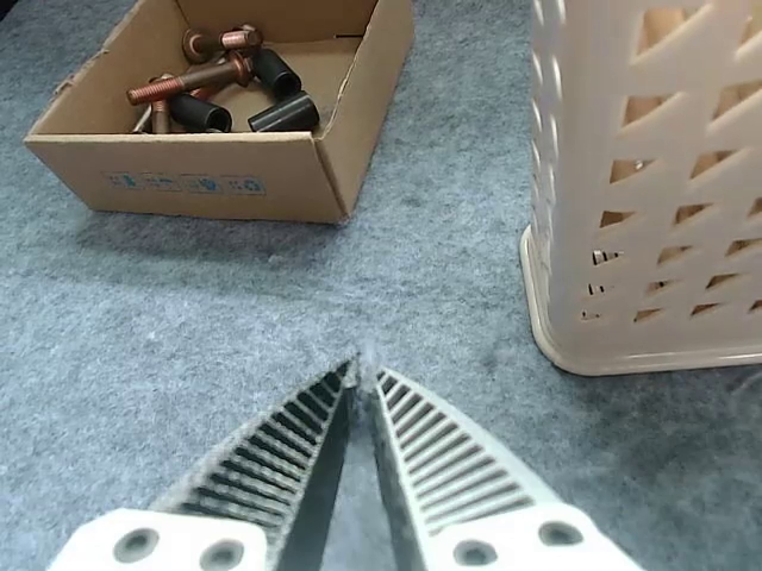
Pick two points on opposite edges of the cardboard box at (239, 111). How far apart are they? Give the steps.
Physical size ≈ 16.4 cm
Edges: (47, 111), (385, 111)
Apparent size = 385 - 47 = 338 px
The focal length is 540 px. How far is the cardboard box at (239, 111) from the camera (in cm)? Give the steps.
Depth = focal length × physical size / apparent size = 540 × 16.4 / 338 = 26.2 cm
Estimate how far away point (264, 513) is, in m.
0.084
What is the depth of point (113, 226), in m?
0.281
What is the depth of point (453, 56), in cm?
30.1
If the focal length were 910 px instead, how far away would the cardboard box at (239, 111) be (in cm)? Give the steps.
Depth = focal length × physical size / apparent size = 910 × 16.4 / 338 = 44.2 cm
